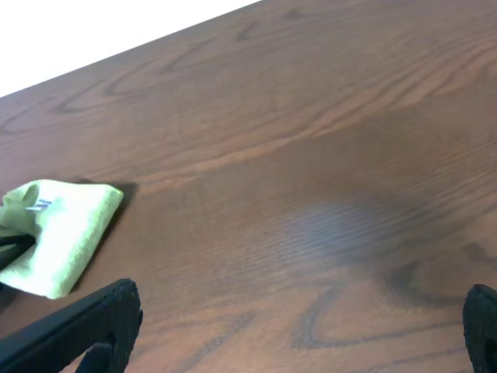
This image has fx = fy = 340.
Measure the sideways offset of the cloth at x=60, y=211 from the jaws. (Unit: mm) Left by 273 mm
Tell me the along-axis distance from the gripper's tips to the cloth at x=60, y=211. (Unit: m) 0.259 m
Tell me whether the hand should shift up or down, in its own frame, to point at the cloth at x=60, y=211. Down
